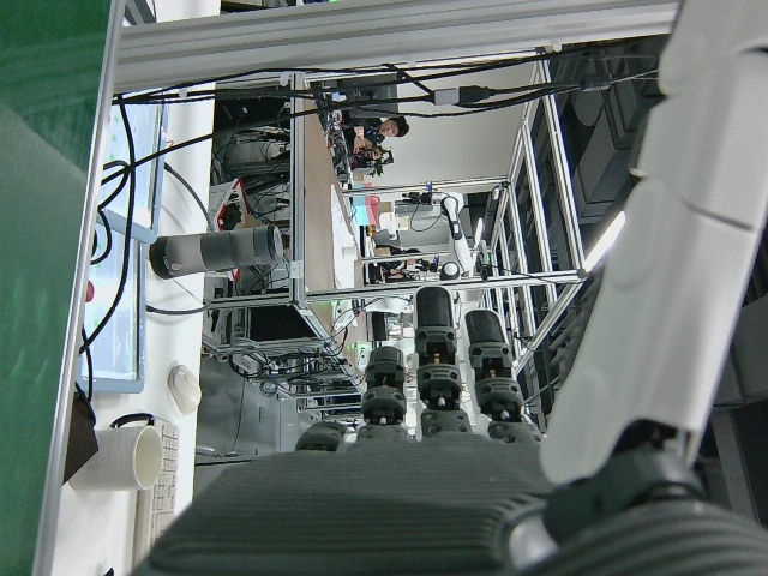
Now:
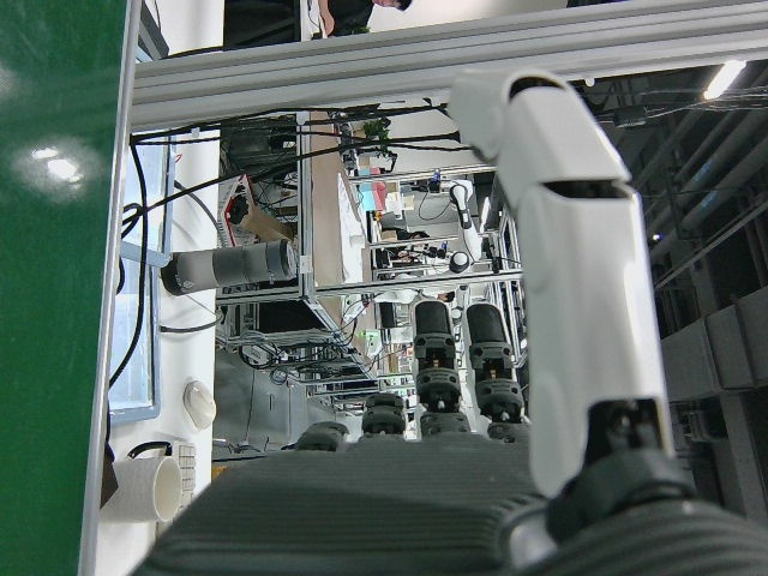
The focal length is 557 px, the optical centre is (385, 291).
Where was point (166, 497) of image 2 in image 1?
[146, 466]
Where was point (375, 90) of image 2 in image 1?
[355, 51]
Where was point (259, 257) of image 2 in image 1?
[247, 241]
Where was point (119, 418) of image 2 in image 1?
[101, 386]
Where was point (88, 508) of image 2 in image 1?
[59, 392]
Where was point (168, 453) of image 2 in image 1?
[150, 423]
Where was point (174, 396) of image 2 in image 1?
[159, 376]
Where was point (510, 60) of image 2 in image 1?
[481, 25]
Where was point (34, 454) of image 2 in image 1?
[8, 322]
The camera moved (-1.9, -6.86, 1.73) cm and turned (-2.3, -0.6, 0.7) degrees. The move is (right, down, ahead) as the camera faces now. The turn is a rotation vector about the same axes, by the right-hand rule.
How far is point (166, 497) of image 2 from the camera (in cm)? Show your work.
Match in image 1: (146, 466)
Lens distortion: small
Without the rotation = (146, 466) rotated by (2.3, 0.6, -0.7) degrees = (158, 444)
Disparity in y = 444 - 497 = -53 px
Pixels from centre = 444 - 291 = 153 px
Depth = (focal length * move down - pixels from centre * move ahead) / disparity = (557 * (-6.86) - 153 * 1.73) / (-53) = (-3821.02 - 264.69) / (-53) = -4085.71 / (-53) = 77.1 cm
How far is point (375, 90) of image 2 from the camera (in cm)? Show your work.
Match in image 1: (355, 51)
Lens distortion: small
Without the rotation = (355, 51) rotated by (2.3, 0.6, -0.7) degrees = (357, 25)
Disparity in y = 25 - 90 = -65 px
Pixels from centre = 25 - 291 = -266 px
Depth = (focal length * move down - pixels from centre * move ahead) / disparity = (557 * (-6.86) - (-266) * 1.73) / (-65) = (-3821.02 - (-460.18)) / (-65) = -3360.84 / (-65) = 51.7 cm
